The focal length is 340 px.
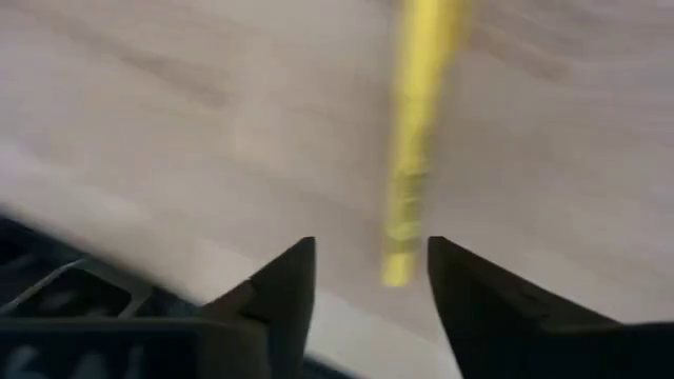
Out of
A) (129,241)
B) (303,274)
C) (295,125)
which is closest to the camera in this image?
(303,274)

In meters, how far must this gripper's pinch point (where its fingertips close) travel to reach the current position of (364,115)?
0.047

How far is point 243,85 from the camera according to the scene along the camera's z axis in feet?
0.421

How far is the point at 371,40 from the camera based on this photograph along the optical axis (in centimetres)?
11.0

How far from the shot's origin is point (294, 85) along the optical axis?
0.123 metres

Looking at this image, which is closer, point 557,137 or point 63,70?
point 557,137

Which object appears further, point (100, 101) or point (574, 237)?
point (100, 101)

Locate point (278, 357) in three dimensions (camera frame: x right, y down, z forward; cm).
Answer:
(-1.1, 3.2, 6.5)

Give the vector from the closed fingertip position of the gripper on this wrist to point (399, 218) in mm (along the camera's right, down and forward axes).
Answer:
(13, -8, 25)

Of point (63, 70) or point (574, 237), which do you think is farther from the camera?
point (63, 70)

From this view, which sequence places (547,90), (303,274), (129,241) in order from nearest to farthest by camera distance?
(303,274), (547,90), (129,241)

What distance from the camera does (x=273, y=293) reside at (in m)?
0.069

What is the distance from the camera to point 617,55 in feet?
0.315

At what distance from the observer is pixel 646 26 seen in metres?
0.092

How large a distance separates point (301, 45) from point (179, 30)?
4.8 centimetres

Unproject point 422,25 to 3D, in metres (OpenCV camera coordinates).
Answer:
(0.025, -0.050, 0.102)

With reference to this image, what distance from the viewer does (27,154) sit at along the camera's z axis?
17.4cm

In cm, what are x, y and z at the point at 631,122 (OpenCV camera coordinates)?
(8.9, -2.1, 10.2)

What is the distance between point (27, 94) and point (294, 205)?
135 mm

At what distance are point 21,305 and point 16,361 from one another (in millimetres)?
157

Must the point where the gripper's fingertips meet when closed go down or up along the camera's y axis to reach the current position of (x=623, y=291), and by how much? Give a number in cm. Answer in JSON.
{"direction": "down", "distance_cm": 1.9}

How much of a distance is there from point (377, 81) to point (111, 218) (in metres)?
0.157

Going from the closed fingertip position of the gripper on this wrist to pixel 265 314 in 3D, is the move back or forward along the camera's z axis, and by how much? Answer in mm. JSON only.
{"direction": "back", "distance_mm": 49}

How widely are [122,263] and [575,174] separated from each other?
0.733 feet

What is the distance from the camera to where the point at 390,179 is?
0.131 meters

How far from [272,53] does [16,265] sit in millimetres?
175

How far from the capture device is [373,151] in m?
0.127
